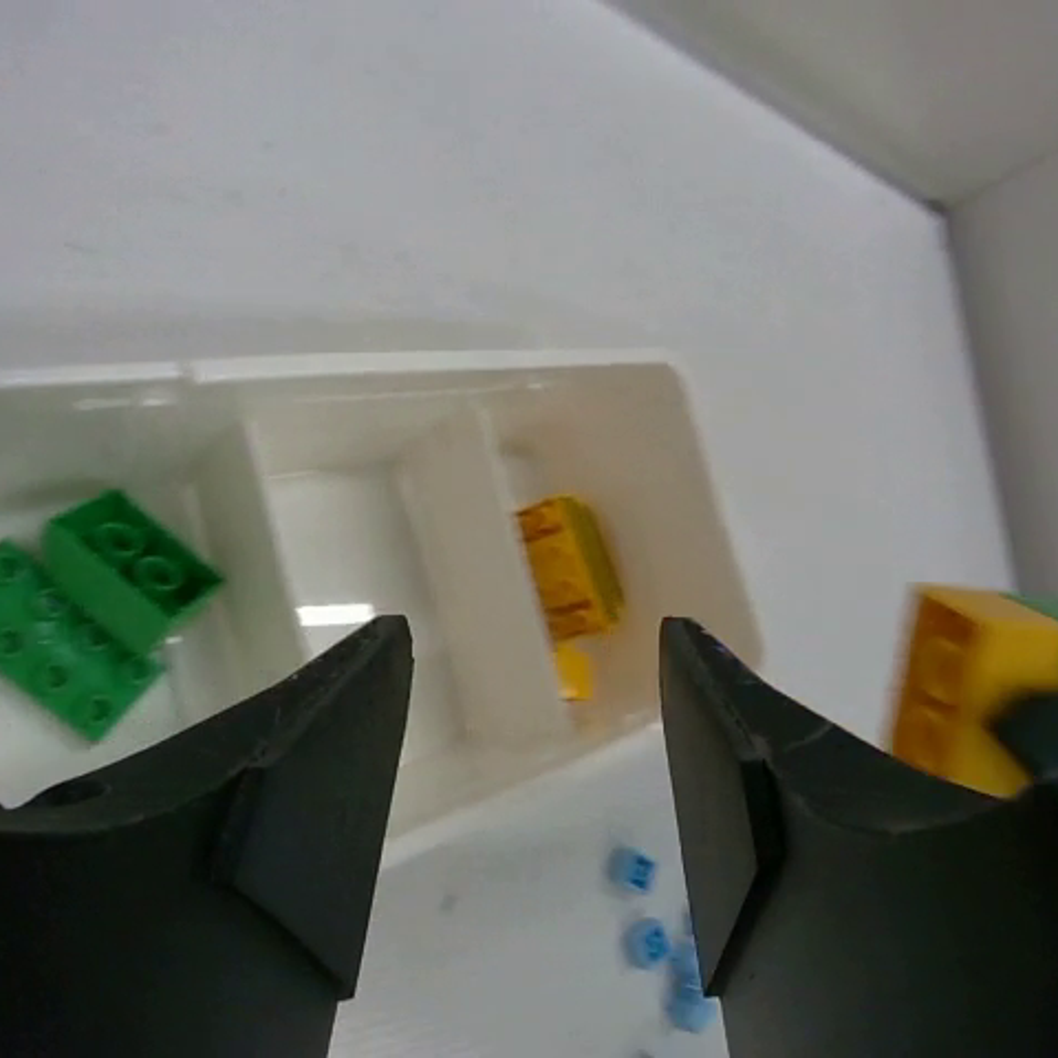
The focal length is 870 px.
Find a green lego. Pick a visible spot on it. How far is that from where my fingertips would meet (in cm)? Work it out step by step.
Where the fingertips would meet: at (546, 635), depth ≈ 14.9 cm
Green lego: at (117, 563), depth ≈ 26.1 cm
Ahead = object depth − fingertip depth = 26.1 − 14.9 = 11.2 cm
Right of the fingertips ≈ -13.5 cm
Down from the fingertips ≈ -1.0 cm
Total distance = √(ahead² + right² + down²) = √(11.2² + (-13.5)² + (-1.0)²) = 17.6 cm
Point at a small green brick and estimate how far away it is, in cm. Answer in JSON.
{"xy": [5, 611], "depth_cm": 25.4}
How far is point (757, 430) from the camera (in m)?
0.533
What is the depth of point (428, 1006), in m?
0.320
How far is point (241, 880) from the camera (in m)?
0.073
